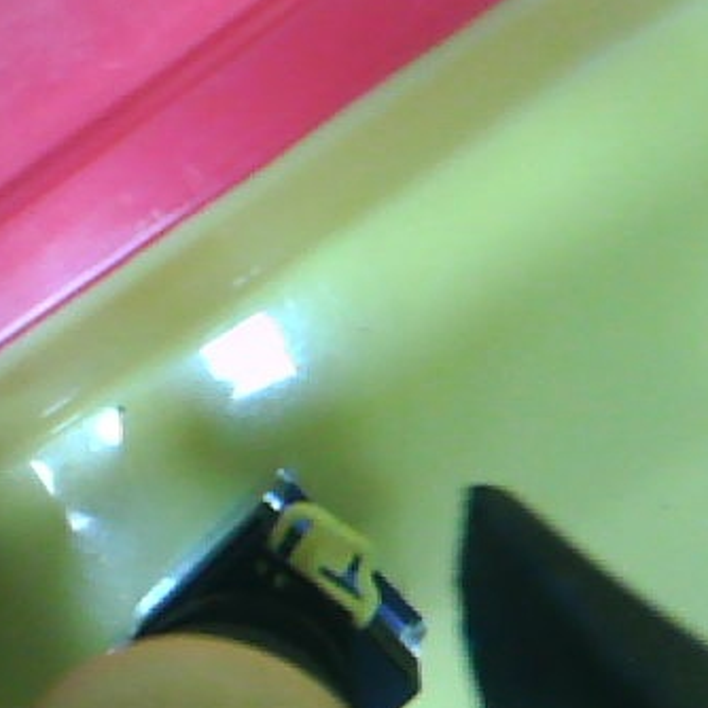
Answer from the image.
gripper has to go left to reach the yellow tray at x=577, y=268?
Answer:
no
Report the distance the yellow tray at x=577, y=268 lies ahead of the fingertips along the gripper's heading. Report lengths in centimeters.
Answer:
5.0
